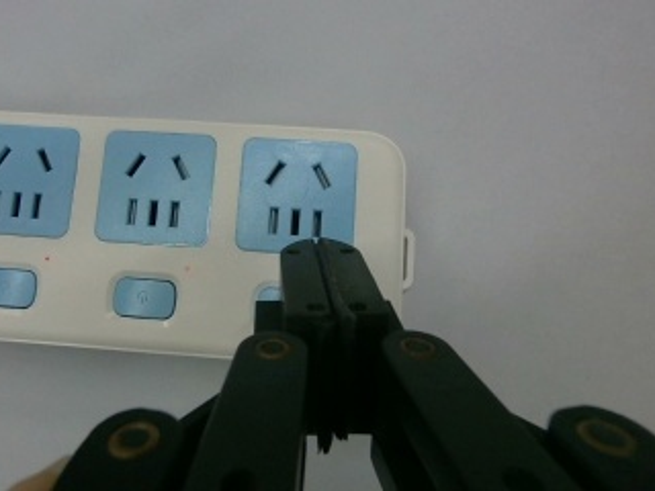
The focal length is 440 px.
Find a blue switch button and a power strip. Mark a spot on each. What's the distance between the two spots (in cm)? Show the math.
Blue switch button: at (144, 301), depth ≈ 12.9 cm
Power strip: at (74, 230), depth ≈ 13.2 cm
Gap in the image plane ≈ 3.0 cm
Depth gap = 13.2 − 12.9 = 0.3 cm
Straight-line distance = √(gap in the image plane² + depth gap²) = √(3.0² + 0.3²) = 3.0 cm
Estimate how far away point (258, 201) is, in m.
0.131
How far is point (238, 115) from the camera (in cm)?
16.7
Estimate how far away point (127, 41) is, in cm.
17.2
